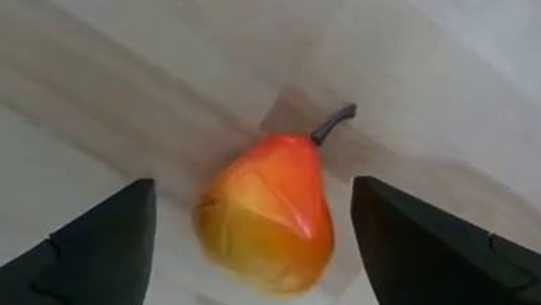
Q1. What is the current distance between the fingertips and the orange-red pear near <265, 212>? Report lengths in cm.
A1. The orange-red pear near <265, 212> is 2 cm away.

